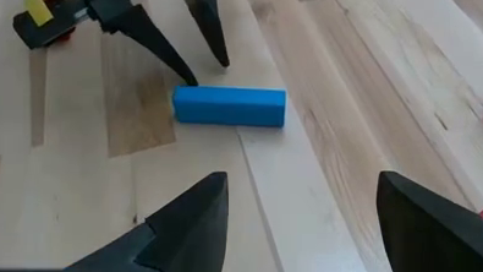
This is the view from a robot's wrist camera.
Which way should the gripper move sideways to bump into the blue block at <215, 105>, left or right, from the camera's view? Answer: left
Is 'go right' good advice for getting the gripper to the blue block at <215, 105>, judging by the camera view? Answer: no
